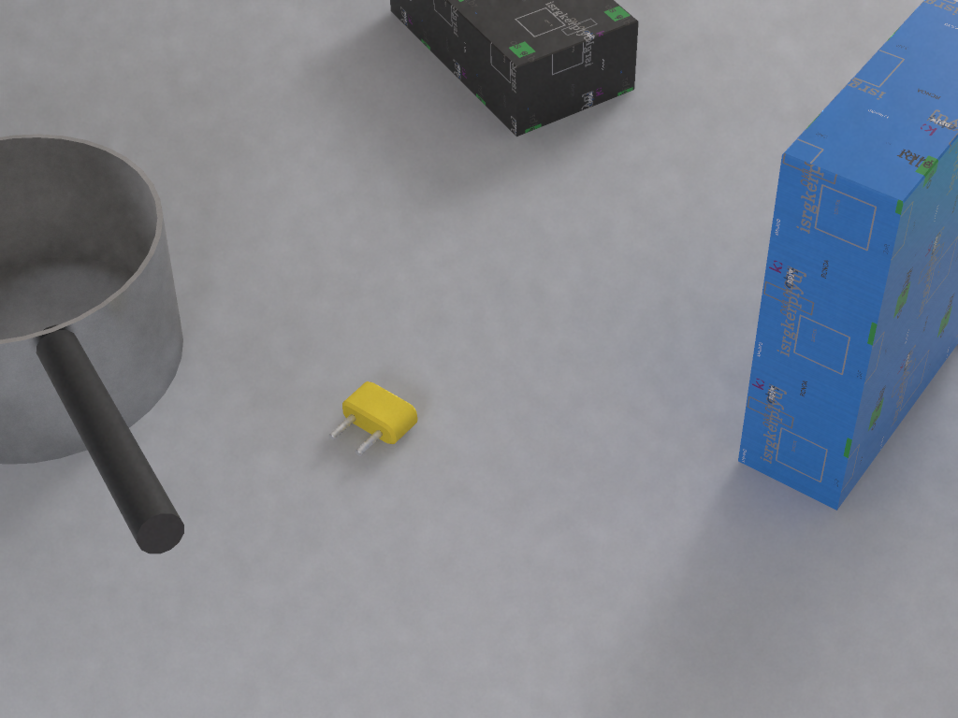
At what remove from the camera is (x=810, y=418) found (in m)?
0.859

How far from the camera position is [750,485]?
2.968ft

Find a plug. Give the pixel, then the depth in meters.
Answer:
(376, 415), 0.923 meters

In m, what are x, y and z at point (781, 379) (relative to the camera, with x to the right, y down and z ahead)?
(0.153, 0.010, 0.854)

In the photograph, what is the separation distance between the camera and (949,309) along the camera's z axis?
0.913 meters

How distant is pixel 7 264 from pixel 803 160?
510mm

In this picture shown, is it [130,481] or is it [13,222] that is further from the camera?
[13,222]

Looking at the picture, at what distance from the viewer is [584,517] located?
0.892 meters

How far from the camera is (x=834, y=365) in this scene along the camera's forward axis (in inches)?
32.46

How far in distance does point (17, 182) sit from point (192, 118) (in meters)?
0.172

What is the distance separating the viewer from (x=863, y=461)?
893 mm

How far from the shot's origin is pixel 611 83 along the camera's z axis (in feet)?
3.700

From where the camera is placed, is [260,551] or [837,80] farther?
[837,80]

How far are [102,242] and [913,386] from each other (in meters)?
0.480

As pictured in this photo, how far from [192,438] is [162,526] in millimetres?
196

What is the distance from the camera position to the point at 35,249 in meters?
1.026

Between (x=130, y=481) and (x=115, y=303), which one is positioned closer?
(x=130, y=481)

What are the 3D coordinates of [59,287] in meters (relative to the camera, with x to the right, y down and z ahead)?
(-0.251, -0.043, 1.014)
